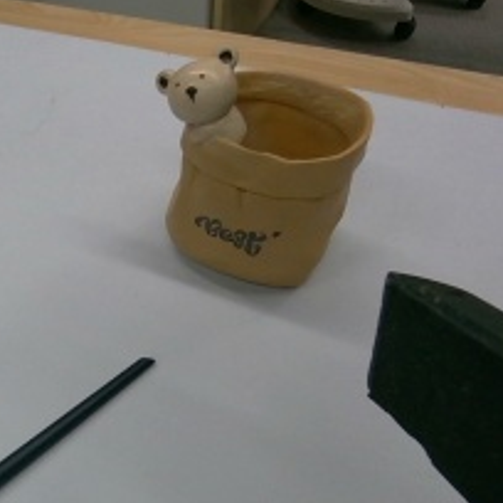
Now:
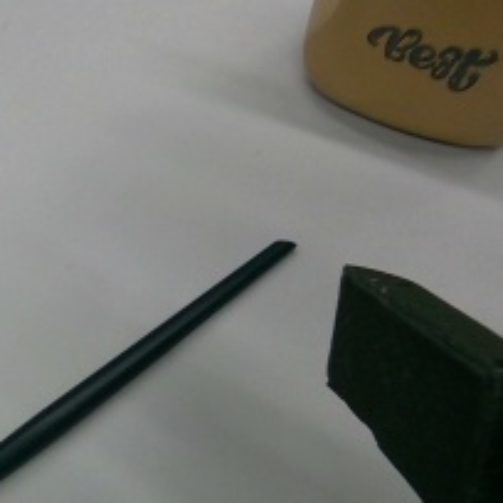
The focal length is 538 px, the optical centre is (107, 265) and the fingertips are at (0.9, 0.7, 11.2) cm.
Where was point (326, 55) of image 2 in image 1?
[177, 229]
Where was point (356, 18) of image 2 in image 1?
[186, 210]
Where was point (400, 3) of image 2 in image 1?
[205, 204]
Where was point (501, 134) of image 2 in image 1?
[292, 279]
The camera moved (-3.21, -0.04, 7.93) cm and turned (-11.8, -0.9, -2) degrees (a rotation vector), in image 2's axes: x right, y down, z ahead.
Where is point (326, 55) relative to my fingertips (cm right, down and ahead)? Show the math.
In image 1: (177, 229)
Lens distortion: small
Corrected for the turn = (177, 229) rotated by (11.8, 0.9, 2) degrees = (192, 117)
Disparity in x = 192 - 326 = -134 px
Pixels from centre = 192 - 107 = 85 px
Depth = (focal length * move right - pixels from centre * move ahead) / disparity = (538 * (-3.21) - 85 * 7.93) / (-134) = (-1726.98 - 674.05) / (-134) = -2401.03 / (-134) = 17.9 cm
Right of the camera ≈ 7.4 cm
Down from the camera ≈ -7.1 cm
Offset = (right, down, depth) - fingertips = (7.4, -7.1, 17.9) - (0.9, 0.7, 11.2) = (6.5, -7.8, 6.7) cm
Is that point where the fingertips would close? no
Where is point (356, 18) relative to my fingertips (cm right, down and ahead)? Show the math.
In image 1: (186, 210)
Lens distortion: small
Corrected for the turn = (186, 210) rotated by (11.8, 0.9, 2) degrees = (202, 97)
Disparity in x = 202 - 356 = -154 px
Pixels from centre = 202 - 107 = 95 px
Depth = (focal length * move right - pixels from centre * move ahead) / disparity = (538 * (-3.21) - 95 * 7.93) / (-154) = (-1726.98 - 753.35) / (-154) = -2480.33 / (-154) = 16.1 cm
Right of the camera = (x - centre x) * depth / focal length = (356 - 107) * 16.1 / 538 = 7.5 cm
Down from the camera = (y - centre y) * depth / focal length = (18 - 265) * 16.1 / 538 = -7.4 cm
Offset = (right, down, depth) - fingertips = (7.5, -7.4, 16.1) - (0.9, 0.7, 11.2) = (6.6, -8.1, 4.9) cm
Is that point where the fingertips would close? no
